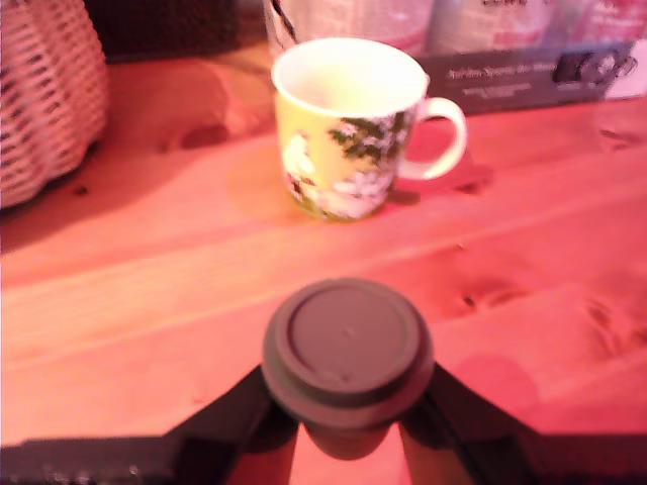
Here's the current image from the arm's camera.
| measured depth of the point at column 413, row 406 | 8.8cm |
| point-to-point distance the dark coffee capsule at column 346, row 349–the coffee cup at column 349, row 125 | 15.5cm |
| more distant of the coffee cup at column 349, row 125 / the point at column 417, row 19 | The point at column 417, row 19 |
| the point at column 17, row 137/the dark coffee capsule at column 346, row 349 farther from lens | The point at column 17, row 137 |
